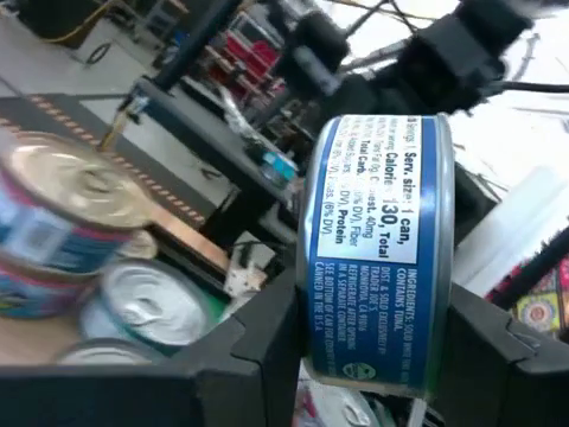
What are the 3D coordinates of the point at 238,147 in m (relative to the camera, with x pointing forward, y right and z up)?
(1.059, -0.120, 0.177)

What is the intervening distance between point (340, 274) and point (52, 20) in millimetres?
4473

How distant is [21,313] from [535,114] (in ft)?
14.969

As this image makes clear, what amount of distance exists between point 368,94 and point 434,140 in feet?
0.655

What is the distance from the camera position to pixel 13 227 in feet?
0.715

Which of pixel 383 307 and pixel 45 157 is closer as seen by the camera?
pixel 383 307

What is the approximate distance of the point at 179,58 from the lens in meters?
0.969

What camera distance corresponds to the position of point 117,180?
28.2cm

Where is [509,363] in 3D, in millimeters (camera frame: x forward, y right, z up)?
(55, 35, -23)

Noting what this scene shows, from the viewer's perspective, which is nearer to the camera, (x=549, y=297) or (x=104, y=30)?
(x=549, y=297)

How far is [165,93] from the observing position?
3.239 ft

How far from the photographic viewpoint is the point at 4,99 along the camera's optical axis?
8.204 feet

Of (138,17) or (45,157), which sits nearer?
(45,157)

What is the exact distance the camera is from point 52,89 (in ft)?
10.047

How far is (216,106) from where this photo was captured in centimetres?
119.6

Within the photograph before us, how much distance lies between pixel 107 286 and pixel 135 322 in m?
0.031

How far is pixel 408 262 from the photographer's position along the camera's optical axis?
78mm

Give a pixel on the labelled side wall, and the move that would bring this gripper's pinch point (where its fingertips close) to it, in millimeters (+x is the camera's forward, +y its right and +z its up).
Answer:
(357, 349), offset (-23, -6, -10)
